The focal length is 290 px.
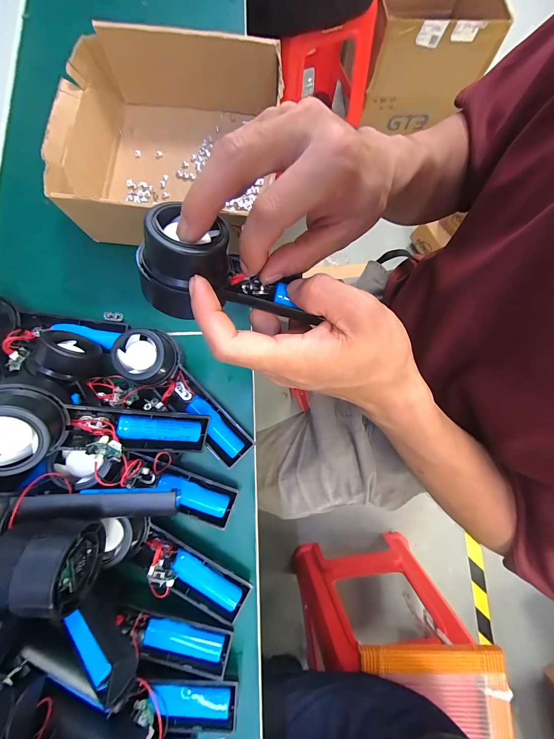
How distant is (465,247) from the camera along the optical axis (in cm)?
27.1

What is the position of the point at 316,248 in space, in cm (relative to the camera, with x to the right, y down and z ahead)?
(2.6, -7.9, 18.8)

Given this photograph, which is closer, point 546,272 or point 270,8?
point 546,272

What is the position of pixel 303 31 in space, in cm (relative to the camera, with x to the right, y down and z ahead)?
(6.3, -81.5, 69.4)

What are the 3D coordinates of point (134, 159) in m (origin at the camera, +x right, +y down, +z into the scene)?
(-0.172, -0.253, 0.347)

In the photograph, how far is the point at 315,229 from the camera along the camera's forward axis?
7.32 inches

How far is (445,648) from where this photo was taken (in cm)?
48.2

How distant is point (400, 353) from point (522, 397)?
0.377ft

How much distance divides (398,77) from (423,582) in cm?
142.3

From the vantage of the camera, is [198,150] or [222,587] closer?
[222,587]

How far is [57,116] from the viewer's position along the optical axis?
296 millimetres

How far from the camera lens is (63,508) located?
0.692 feet

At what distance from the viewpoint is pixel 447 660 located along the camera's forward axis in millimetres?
469

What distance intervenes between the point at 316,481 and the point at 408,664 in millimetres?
341

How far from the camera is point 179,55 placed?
1.013 feet

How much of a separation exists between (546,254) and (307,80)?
1.485 metres

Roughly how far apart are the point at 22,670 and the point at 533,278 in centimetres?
42.3

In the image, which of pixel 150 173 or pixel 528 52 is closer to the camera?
pixel 528 52

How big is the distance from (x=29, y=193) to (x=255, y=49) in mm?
298

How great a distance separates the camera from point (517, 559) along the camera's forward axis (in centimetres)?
24.1

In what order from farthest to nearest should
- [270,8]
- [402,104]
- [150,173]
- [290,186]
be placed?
[402,104] > [270,8] > [150,173] > [290,186]

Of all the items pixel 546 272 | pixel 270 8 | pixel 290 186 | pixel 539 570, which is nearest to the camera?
pixel 290 186

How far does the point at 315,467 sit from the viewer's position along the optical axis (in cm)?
43.9
